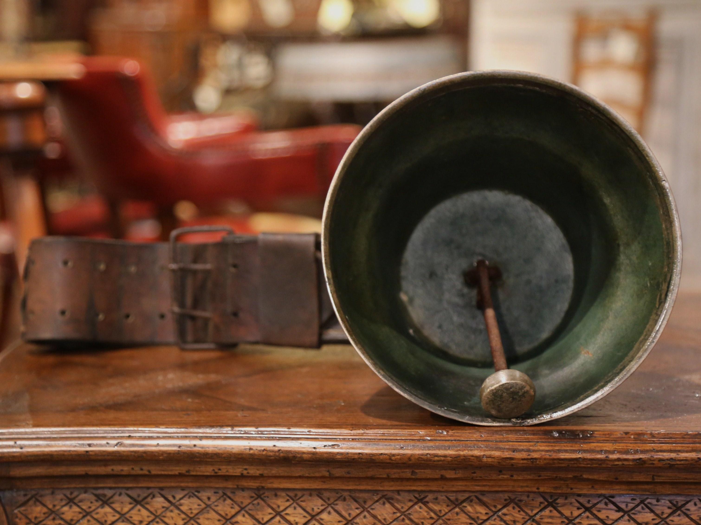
Of the rusted iron rod and the brown leather belt, the one in front from the camera's view is the rusted iron rod.
The physical width of the brown leather belt comes out to 8.3 centimeters.
From one end to the other, the metal belt buckle is roughly 8.8 centimeters.
